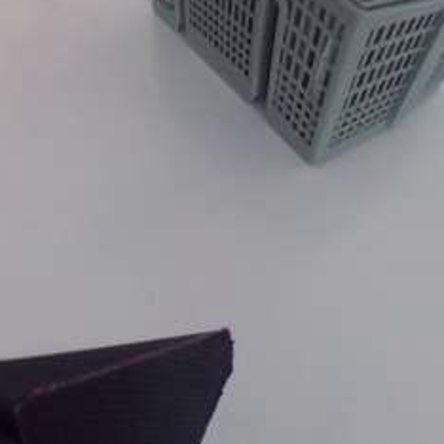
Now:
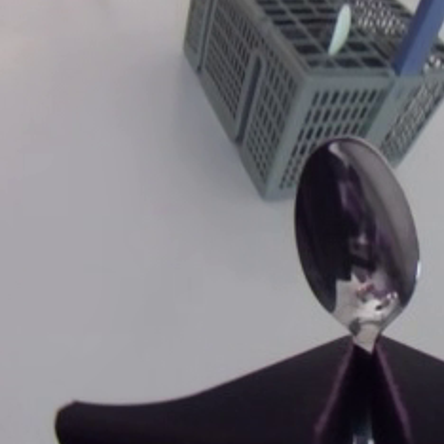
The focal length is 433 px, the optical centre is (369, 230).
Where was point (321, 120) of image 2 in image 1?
[375, 60]
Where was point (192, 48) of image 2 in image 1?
[166, 6]
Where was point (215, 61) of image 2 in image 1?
[203, 14]
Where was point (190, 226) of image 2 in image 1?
[237, 225]
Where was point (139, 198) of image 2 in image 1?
[162, 208]
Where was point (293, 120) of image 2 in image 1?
[343, 67]
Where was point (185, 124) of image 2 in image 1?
[186, 98]
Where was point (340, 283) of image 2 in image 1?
moved
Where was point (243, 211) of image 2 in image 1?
[293, 187]
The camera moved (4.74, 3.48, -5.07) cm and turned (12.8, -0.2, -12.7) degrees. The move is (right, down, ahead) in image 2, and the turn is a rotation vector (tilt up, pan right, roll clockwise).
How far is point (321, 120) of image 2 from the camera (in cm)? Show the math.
Same point in image 1: (375, 60)
Lens distortion: too large to triangulate
Depth: about 26.8 cm
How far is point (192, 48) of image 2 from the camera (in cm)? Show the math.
Same point in image 1: (166, 6)
Lens distortion: too large to triangulate
Depth: about 35.8 cm
